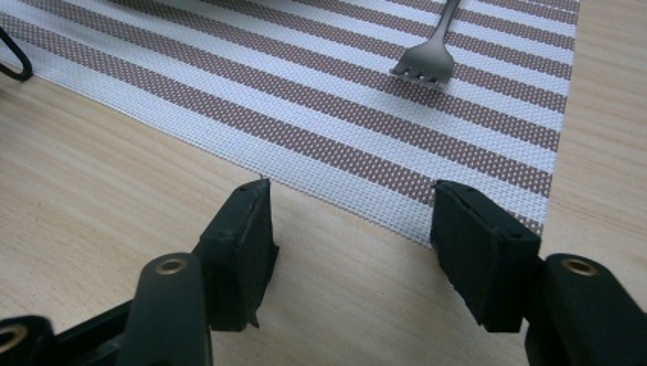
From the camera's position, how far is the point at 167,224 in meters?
0.114

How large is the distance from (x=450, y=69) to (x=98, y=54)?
16.7cm

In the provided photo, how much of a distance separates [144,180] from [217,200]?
0.030 metres

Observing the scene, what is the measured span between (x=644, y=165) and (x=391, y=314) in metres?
0.115

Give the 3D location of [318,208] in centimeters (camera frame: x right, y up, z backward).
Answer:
(-0.2, -0.9, -11.7)

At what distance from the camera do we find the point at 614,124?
136mm

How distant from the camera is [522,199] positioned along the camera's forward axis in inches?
4.63

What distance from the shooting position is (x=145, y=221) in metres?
0.114

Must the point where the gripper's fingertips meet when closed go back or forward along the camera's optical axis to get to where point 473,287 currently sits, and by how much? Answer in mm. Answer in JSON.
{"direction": "back", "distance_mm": 40}

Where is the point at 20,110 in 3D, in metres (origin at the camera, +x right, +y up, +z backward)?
(-0.130, 0.031, -0.141)

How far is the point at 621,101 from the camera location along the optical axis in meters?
0.143

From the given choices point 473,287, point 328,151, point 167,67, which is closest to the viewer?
point 473,287

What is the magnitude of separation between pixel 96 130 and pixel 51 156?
0.019m

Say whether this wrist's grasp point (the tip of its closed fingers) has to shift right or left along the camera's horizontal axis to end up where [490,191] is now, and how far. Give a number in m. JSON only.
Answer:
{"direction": "right", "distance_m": 0.052}

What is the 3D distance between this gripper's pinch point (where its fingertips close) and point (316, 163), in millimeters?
22

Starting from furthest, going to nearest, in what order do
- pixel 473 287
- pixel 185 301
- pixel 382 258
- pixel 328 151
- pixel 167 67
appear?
pixel 167 67, pixel 328 151, pixel 382 258, pixel 473 287, pixel 185 301

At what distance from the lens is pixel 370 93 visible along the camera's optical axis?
0.145 metres

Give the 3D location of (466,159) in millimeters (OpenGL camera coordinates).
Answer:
(55, 9, -127)

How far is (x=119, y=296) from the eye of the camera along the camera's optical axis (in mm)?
101

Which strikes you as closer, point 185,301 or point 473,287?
point 185,301

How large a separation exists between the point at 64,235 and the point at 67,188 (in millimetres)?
20

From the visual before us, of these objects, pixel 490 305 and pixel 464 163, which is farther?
pixel 464 163

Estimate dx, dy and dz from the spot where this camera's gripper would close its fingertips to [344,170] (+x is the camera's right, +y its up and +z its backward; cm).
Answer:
(-0.1, 1.1, -1.2)

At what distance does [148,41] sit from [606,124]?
212 millimetres

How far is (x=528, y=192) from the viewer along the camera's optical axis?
0.391 feet

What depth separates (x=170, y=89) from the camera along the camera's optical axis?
14.7 centimetres
